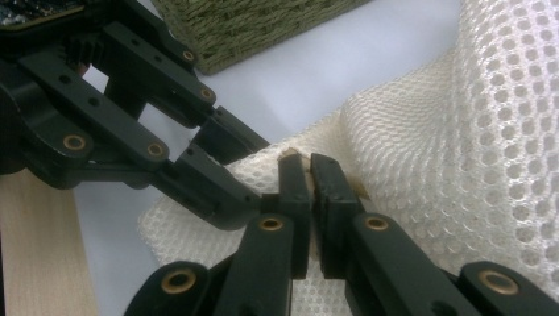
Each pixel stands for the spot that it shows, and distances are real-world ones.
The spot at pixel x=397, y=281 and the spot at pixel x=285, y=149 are 7 cm apart.
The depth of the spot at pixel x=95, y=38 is 11 cm.
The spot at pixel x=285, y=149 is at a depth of 11 cm.
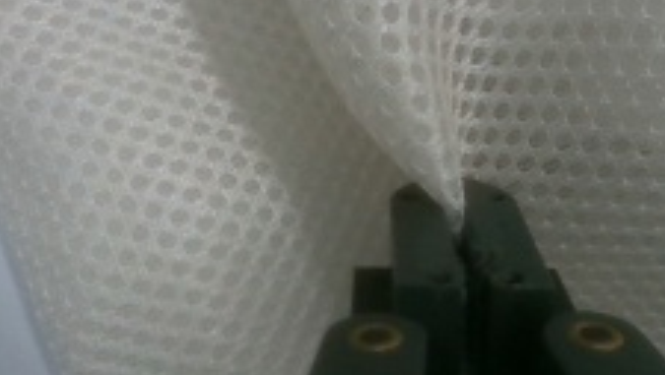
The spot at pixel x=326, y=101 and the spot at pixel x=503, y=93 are 3 cm apart.
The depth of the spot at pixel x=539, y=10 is 9 cm.
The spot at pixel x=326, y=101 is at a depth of 11 cm.
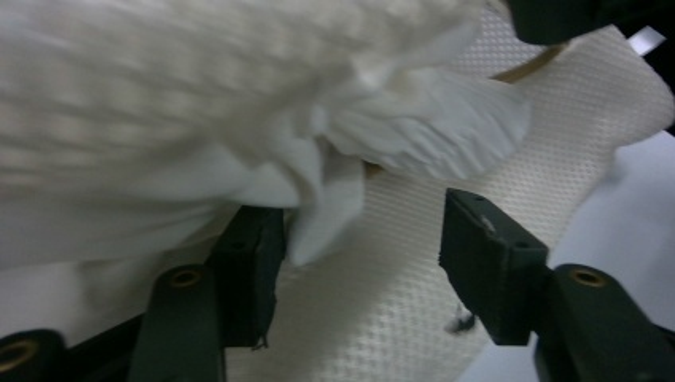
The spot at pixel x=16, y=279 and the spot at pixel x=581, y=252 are 22 cm apart.
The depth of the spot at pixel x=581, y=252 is 17 cm.
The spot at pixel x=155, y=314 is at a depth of 6 cm.
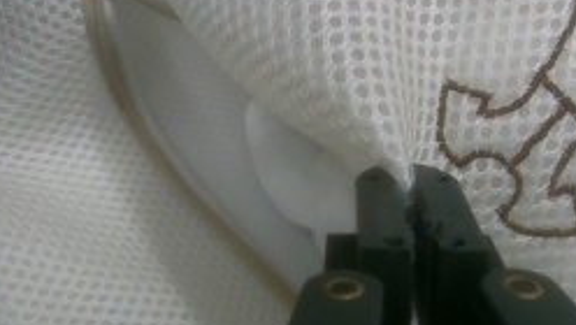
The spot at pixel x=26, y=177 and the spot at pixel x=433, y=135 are 13 cm apart.
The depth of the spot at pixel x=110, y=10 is 19 cm.
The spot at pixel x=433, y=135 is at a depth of 12 cm.
